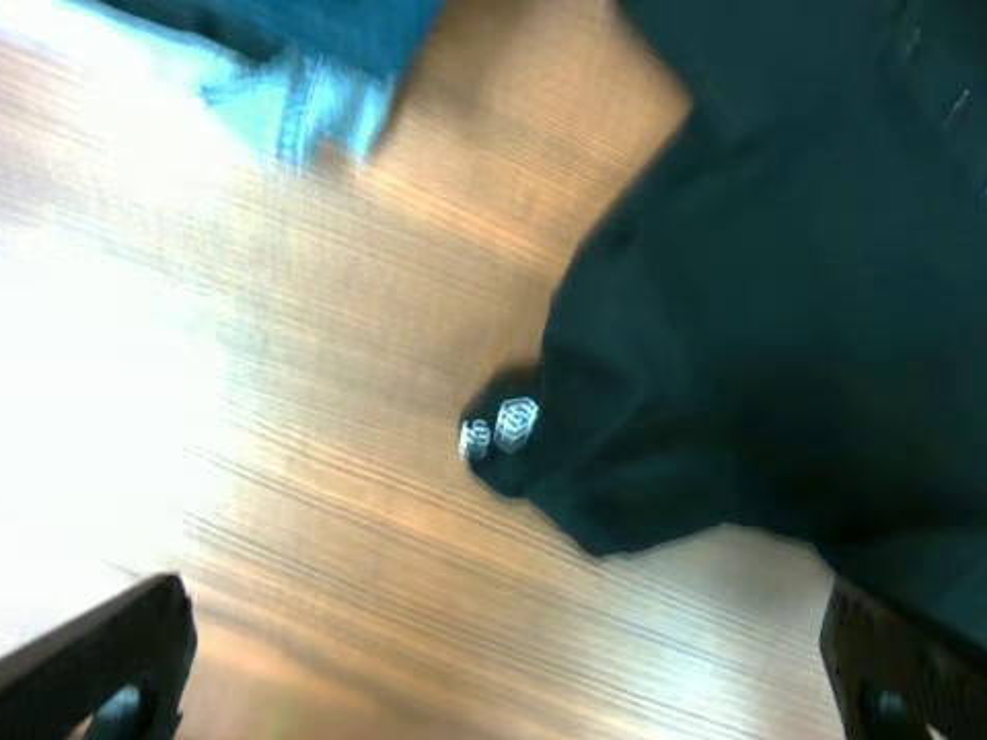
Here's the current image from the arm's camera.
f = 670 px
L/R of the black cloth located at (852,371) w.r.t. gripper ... right
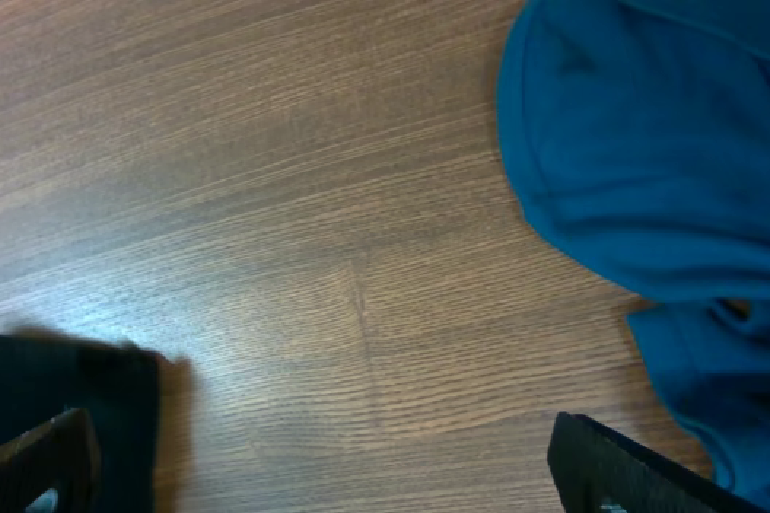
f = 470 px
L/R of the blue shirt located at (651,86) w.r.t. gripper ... right
